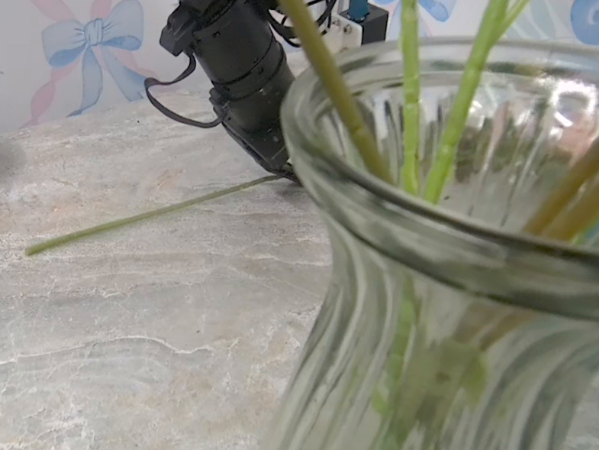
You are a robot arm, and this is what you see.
### What's the depth to the vase at (422, 381)?
a) 0.028 meters b) 0.127 meters c) 0.059 meters d) 0.013 meters
b

### How far back from the lens is the spot at (224, 171)?
a) 2.205 meters b) 1.091 meters c) 4.457 meters d) 0.540 meters
d

### How far away does the spot at (546, 121) sit from the point where this was shot?
a) 0.606 meters b) 0.157 meters c) 1.193 meters d) 0.308 meters
b

### How far does the vase at (422, 381) sit from the spot at (265, 294)?
a) 0.178 meters b) 0.275 meters
b

